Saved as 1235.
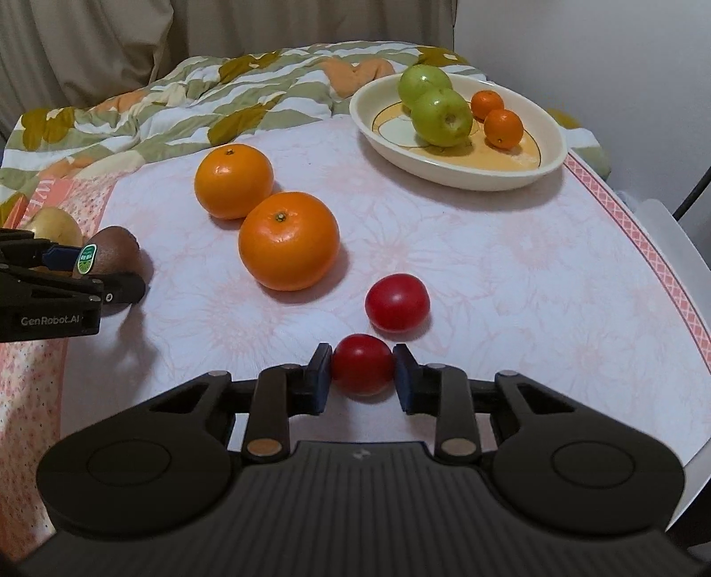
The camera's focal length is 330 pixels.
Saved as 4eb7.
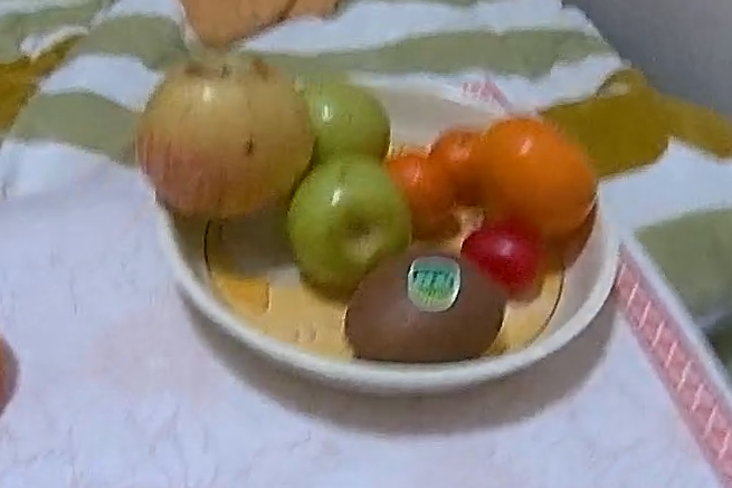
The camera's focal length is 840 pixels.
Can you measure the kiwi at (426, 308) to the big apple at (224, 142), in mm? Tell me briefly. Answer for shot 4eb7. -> Around 100 mm, point to point.
